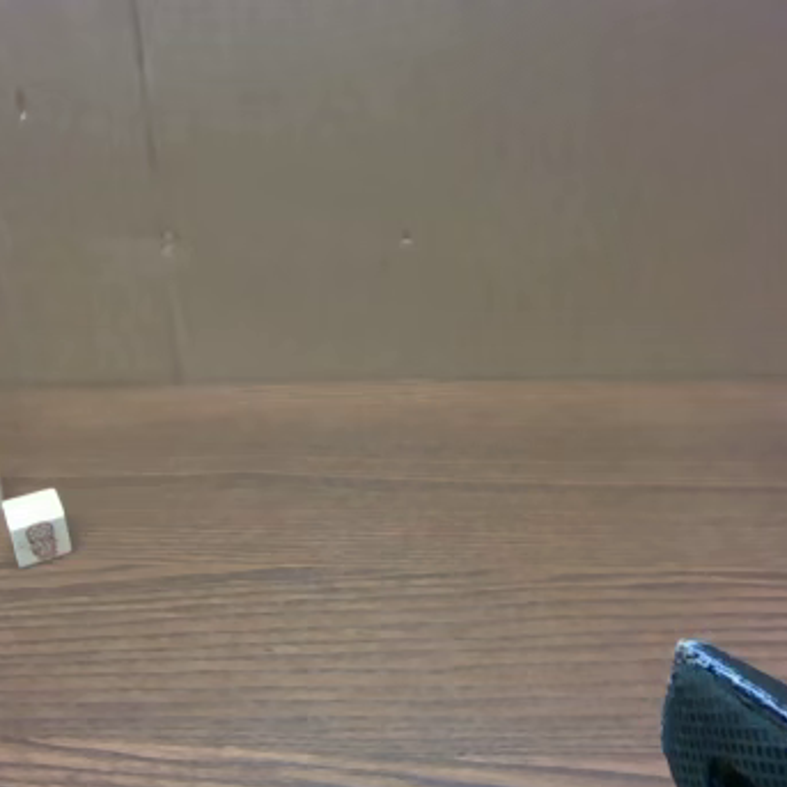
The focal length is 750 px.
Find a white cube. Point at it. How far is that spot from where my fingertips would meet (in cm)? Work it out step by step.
Where the fingertips would meet: at (299, 683), depth ≈ 9.5 cm
White cube: at (35, 512), depth ≈ 42.2 cm
Ahead = object depth − fingertip depth = 42.2 − 9.5 = 32.7 cm
Right of the fingertips ≈ -15.0 cm
Down from the fingertips ≈ 2.4 cm
Straight-line distance = √(ahead² + right² + down²) = √(32.7² + (-15.0)² + 2.4²) = 36.1 cm
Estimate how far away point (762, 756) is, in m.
0.075
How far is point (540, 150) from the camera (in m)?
0.543
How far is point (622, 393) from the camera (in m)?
0.588
